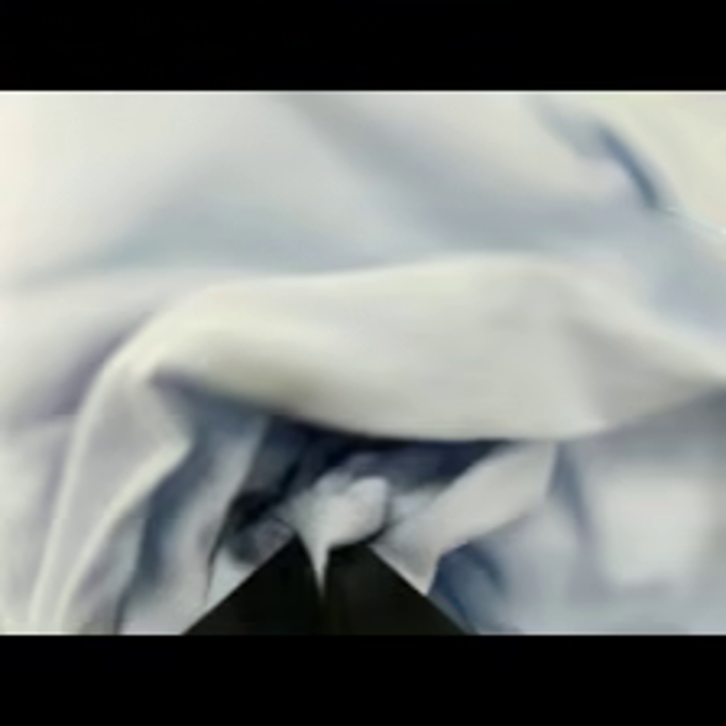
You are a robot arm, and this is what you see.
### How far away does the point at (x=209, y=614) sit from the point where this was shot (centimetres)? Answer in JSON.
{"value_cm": 13.6}

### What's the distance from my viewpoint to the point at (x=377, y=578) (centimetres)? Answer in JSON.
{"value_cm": 15.6}

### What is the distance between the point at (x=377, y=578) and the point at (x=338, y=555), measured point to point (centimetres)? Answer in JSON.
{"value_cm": 1.6}

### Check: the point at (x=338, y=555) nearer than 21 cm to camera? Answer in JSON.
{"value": true}

